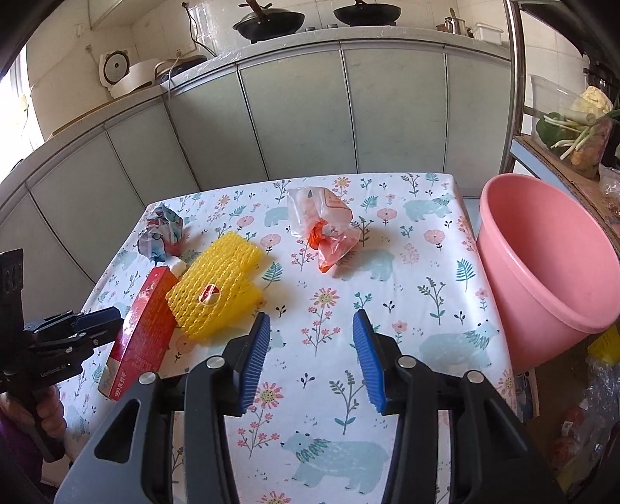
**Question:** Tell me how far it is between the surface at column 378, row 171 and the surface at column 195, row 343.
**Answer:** 98.5 centimetres or so.

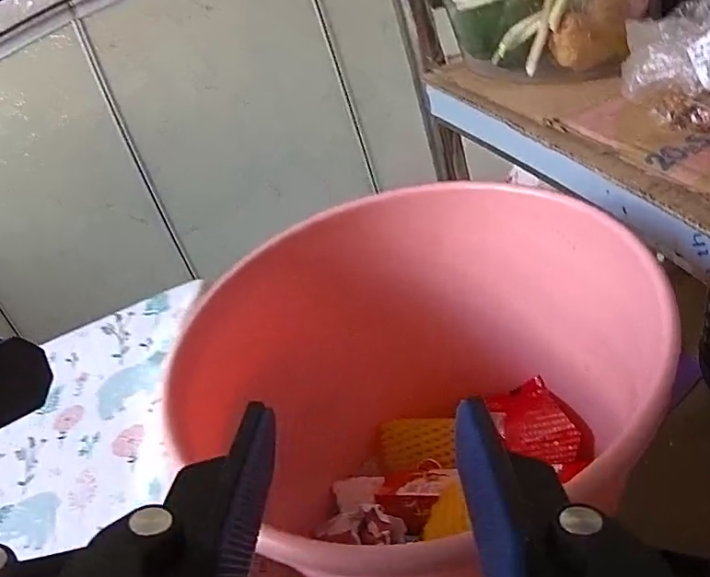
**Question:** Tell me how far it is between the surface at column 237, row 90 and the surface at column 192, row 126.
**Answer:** 10.1 centimetres or so.

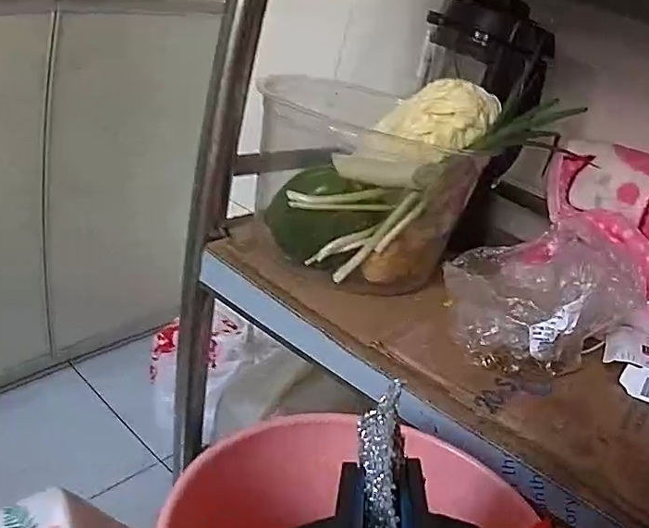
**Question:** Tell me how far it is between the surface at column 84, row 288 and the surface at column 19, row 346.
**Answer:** 16.8 centimetres or so.

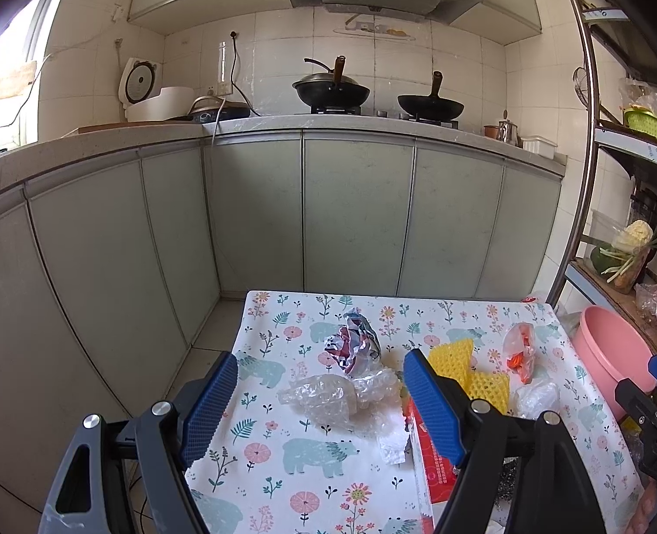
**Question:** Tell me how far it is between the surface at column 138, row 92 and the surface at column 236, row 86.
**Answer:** 56.9 centimetres or so.

